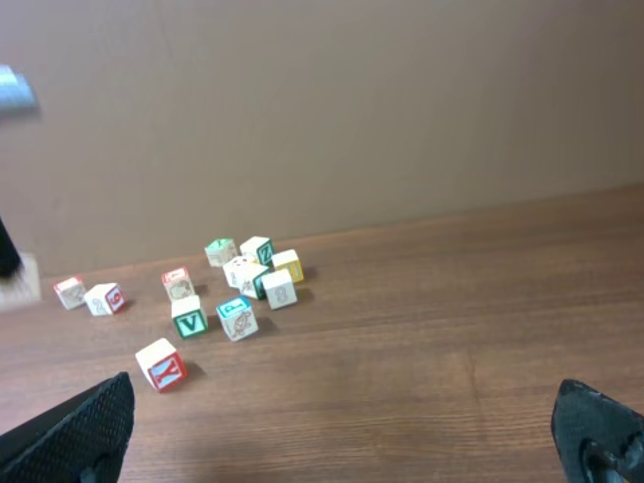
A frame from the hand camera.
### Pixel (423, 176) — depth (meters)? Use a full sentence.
The camera sees pixel (423, 176) at a depth of 0.600 m.

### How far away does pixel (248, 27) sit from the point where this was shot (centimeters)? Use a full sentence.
Measured from the camera, pixel (248, 27) is 53.1 cm away.

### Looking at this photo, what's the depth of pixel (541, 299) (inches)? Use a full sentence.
Pixel (541, 299) lies at roughly 15.6 in from the camera.

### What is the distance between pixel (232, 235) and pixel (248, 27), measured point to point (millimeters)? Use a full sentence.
Between pixel (232, 235) and pixel (248, 27), the distance is 288 mm.

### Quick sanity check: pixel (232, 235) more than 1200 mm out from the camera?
No.

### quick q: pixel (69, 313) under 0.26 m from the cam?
No.

